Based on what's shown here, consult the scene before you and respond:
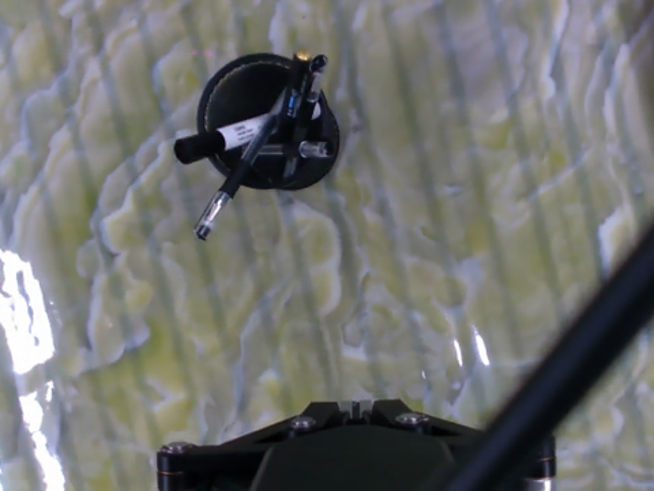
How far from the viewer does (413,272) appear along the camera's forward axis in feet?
1.669

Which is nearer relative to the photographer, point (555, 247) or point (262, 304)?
point (555, 247)

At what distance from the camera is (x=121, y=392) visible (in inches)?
21.53

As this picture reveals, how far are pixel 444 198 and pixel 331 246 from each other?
10.2 cm

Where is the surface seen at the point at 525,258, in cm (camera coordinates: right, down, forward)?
(16.2, 1.1, 49.7)

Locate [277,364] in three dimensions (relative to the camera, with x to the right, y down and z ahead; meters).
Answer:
(-0.042, 0.102, 0.528)

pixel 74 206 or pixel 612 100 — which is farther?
pixel 74 206

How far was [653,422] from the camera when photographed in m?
0.491

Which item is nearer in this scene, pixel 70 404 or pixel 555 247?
pixel 555 247

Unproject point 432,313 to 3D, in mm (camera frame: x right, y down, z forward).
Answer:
(88, 56, 509)

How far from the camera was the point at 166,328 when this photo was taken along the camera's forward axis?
1.766 feet

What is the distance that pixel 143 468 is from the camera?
21.61 inches

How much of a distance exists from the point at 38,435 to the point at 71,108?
0.943 ft

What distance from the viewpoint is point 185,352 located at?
53.7cm

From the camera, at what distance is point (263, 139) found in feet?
1.441

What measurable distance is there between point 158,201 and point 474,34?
295mm

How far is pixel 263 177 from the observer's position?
1.401 feet

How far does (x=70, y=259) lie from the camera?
54.6 centimetres

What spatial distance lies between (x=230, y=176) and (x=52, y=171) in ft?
0.720

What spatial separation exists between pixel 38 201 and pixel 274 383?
10.08 inches

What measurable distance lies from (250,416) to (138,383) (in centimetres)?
10.2
